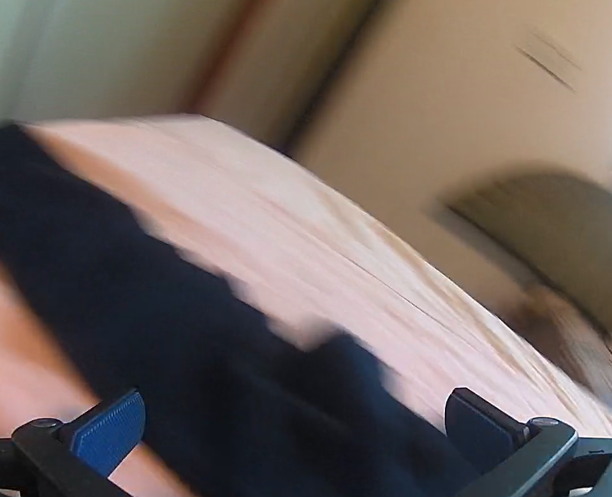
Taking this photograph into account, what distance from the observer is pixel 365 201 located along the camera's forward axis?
4.192 ft

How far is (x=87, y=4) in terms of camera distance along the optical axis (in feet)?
1.996

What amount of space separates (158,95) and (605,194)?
1.191m

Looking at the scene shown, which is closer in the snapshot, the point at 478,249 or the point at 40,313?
the point at 40,313

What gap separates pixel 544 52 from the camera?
108.0 centimetres

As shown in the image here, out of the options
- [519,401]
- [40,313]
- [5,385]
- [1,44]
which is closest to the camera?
[5,385]

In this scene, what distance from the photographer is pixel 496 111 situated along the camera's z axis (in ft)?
3.752

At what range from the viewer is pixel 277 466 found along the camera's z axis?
0.582 feet

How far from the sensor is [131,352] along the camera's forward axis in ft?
0.610

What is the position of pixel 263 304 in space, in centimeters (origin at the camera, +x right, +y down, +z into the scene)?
(-2.5, 3.3, 27.9)

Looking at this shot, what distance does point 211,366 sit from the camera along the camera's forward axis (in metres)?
0.202

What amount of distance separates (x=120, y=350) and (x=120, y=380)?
16mm

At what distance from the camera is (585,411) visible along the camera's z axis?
0.466m

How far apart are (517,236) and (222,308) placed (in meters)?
1.153

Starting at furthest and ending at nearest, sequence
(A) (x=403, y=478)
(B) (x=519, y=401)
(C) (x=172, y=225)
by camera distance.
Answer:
(B) (x=519, y=401) → (C) (x=172, y=225) → (A) (x=403, y=478)

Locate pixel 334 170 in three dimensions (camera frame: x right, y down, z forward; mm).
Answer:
(76, -208, 1263)

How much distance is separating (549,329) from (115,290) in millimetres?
1116

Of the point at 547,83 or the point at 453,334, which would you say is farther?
the point at 547,83

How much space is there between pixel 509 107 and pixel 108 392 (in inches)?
48.11

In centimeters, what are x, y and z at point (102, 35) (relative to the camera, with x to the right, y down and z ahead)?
(-34.4, -37.2, 71.0)

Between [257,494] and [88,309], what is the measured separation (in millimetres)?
105

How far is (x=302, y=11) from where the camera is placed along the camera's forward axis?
3.797ft

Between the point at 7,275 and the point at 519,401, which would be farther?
the point at 519,401
